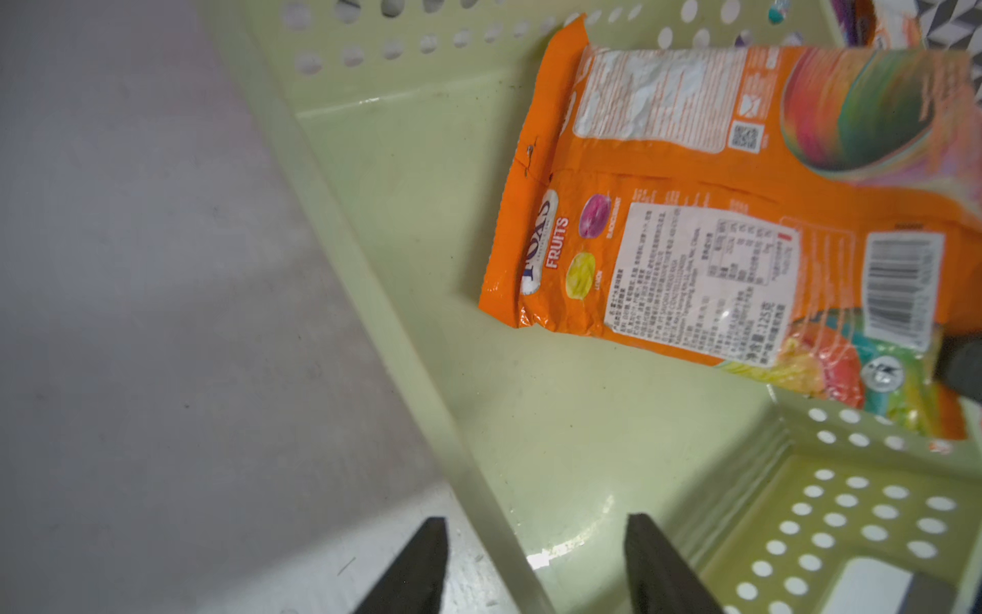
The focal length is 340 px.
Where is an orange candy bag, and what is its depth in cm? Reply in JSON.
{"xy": [741, 214], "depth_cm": 12.6}
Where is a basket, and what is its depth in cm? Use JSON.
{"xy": [782, 489], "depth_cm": 21.3}
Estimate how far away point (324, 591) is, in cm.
7.6
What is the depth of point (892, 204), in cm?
11.5
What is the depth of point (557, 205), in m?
0.151
